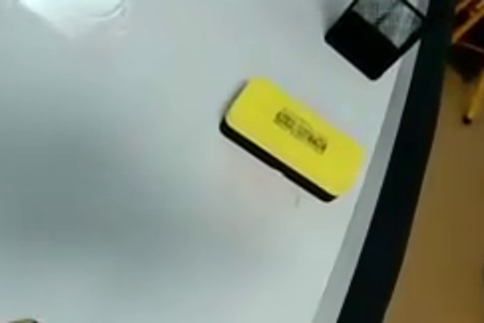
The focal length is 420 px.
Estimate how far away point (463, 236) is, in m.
1.491
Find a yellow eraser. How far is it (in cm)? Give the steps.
Pixel: (277, 128)
Edge pixels: (234, 99), (355, 180)
Span in pixels = sqrt((355 - 234)^2 + (180 - 99)^2) = 146 px
Real span ≈ 11.2 cm
Distance from the camera = focal length * real span / span in pixels = 420 * 11.2 / 146 = 32.2 cm
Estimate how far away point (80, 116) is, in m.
0.277
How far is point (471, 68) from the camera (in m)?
2.053
